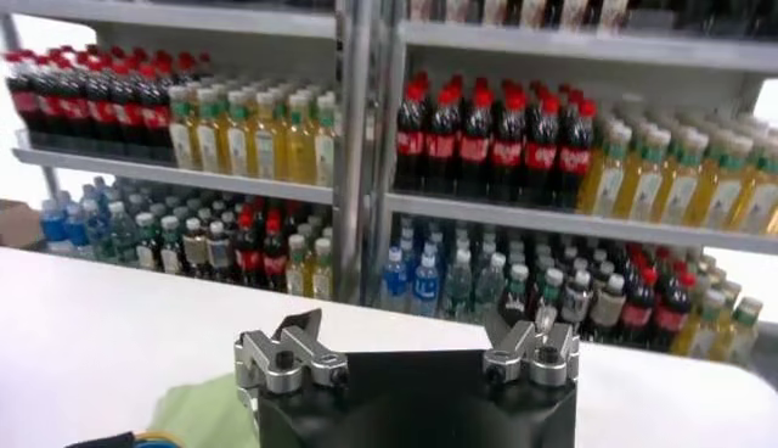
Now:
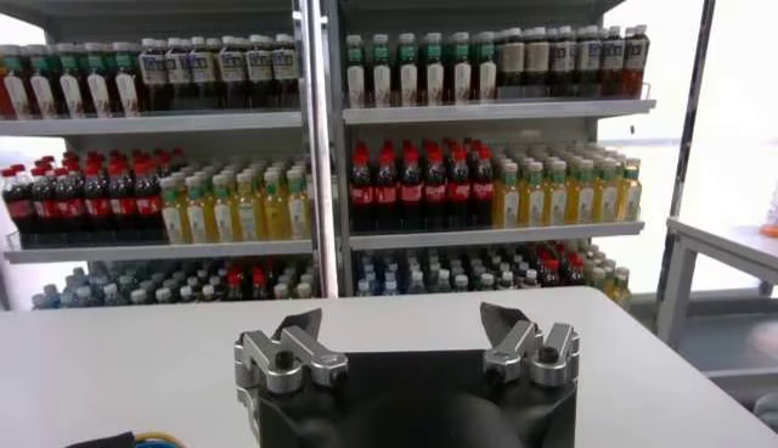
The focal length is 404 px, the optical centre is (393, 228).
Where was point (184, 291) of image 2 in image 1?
[191, 224]
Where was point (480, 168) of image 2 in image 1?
[576, 129]
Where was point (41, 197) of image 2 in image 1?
[44, 91]
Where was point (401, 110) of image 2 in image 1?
[480, 31]
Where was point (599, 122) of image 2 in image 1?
[765, 84]
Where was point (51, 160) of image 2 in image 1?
[67, 50]
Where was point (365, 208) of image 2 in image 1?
[411, 160]
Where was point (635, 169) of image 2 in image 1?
out of view
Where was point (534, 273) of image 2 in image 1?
[620, 281]
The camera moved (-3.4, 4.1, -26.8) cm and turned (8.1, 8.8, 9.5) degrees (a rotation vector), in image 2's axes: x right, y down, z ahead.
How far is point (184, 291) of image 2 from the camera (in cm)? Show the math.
Match in image 1: (191, 224)
Lens distortion: small
Corrected for the turn = (191, 224) rotated by (-8.1, -8.8, -9.5) degrees = (110, 327)
Shift in x = 110 - 184 = -74 px
Pixels from centre = 110 - 393 = -283 px
Depth = (focal length * move right - pixels from centre * move ahead) / shift = (404 * (-3.4) - (-283) * (-26.8)) / (-74) = (-1373.6 - 7584.4) / (-74) = -8958 / (-74) = 121.1 cm
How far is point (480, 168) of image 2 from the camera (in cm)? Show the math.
Match in image 1: (576, 129)
Lens distortion: small
Corrected for the turn = (576, 129) rotated by (-8.1, -8.8, -9.5) degrees = (489, 170)
Shift in x = 489 - 480 = 9 px, too small to triangulate
Depth: about 116.3 cm
